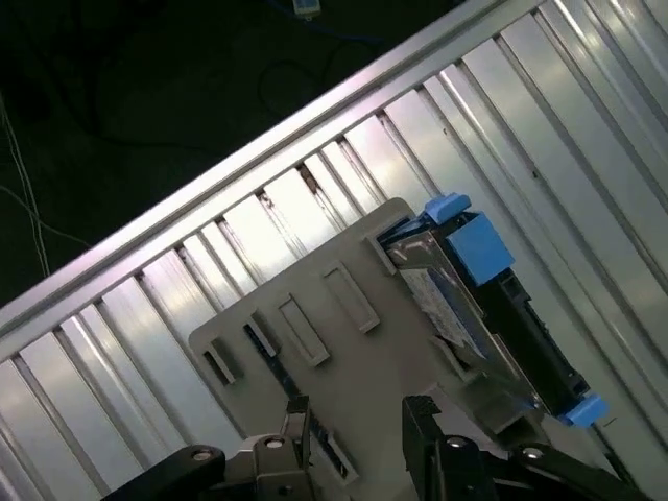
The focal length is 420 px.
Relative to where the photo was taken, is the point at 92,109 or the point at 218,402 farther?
the point at 92,109

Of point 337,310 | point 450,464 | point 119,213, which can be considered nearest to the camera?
point 450,464

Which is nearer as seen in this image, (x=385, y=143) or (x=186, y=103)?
(x=385, y=143)

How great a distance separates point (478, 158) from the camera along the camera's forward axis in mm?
346

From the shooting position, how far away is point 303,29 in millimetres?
1183

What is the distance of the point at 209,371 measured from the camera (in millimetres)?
307

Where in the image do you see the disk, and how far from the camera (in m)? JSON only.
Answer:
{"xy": [459, 293], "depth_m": 0.196}

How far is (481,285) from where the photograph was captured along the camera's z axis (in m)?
0.185

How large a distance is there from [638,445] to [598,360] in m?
0.075

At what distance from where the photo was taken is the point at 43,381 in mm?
332

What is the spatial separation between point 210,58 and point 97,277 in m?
1.029

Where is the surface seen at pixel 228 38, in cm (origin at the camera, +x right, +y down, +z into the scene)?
(-29.6, -62.1, 117.7)

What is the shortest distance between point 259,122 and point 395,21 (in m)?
0.493

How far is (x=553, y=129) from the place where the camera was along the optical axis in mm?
346

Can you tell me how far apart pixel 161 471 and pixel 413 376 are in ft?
0.843

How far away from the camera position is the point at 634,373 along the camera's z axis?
1.113 feet

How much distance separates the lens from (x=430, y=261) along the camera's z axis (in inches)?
8.27

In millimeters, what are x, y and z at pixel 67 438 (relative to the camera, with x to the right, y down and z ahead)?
(-214, 149, 332)

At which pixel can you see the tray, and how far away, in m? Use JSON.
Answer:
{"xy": [314, 283], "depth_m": 0.330}
